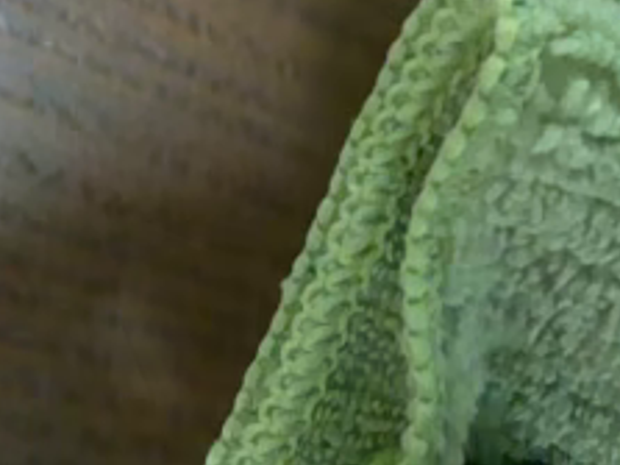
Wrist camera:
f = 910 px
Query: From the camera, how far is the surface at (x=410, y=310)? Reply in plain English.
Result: The camera is 8.4 centimeters from the surface at (x=410, y=310).
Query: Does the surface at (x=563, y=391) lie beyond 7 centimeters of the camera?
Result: yes
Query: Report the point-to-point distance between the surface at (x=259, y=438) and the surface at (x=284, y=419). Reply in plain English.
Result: Around 0.3 centimeters.
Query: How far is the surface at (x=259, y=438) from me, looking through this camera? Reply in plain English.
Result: Depth: 8.8 centimeters.
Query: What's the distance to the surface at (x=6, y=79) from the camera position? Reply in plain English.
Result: That's 8.0 centimeters.
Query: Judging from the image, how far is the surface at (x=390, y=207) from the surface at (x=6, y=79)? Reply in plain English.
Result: I'd say 3.4 centimeters.
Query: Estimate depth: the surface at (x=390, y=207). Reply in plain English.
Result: Roughly 8.3 centimeters from the viewpoint.
